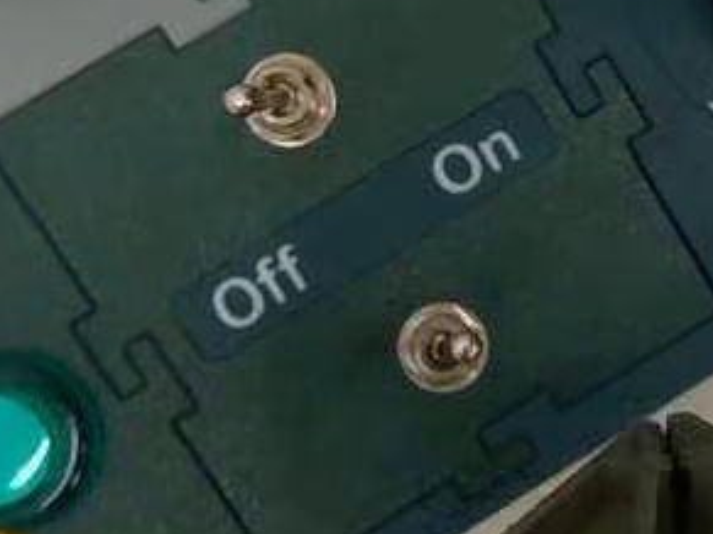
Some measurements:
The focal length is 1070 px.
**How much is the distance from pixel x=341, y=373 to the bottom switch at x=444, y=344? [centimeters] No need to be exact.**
Roughly 2 centimeters in a straight line.

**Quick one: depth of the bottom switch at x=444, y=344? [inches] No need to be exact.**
Roughly 8 inches from the viewpoint.

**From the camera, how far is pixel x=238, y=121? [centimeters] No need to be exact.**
Close to 20 centimeters.

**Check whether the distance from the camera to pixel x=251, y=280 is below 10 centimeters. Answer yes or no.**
no

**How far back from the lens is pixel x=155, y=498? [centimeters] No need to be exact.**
I'd say 20 centimeters.

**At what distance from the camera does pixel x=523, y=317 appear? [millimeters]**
Approximately 195 millimeters.

